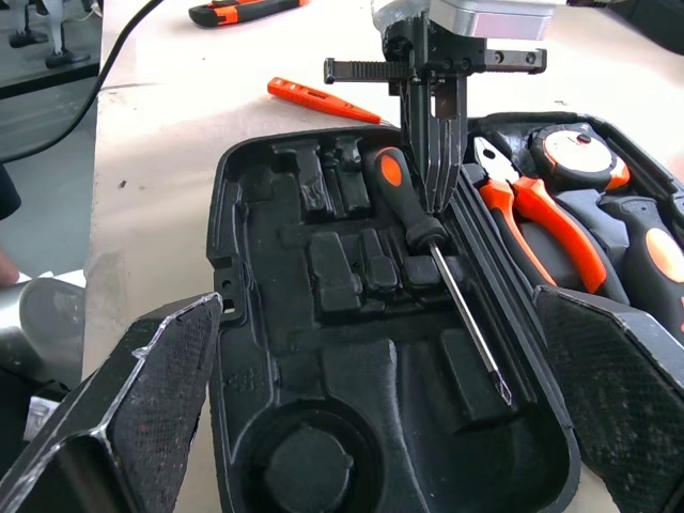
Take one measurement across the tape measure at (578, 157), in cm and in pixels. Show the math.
Actual size ≈ 5.4 cm
Opposite edges: (533, 157), (619, 157)
Size in the image = 619 - 533 = 86 px
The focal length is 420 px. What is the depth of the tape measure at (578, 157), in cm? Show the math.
Depth = focal length * actual size / size in the image = 420 * 5.4 / 86 = 26.4 cm
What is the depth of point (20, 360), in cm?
31.1
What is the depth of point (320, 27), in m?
0.439
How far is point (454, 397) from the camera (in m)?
0.188
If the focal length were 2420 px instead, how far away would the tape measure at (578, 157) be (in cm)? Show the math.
Depth = focal length * actual size / size in the image = 2420 * 5.4 / 86 = 152.0 cm
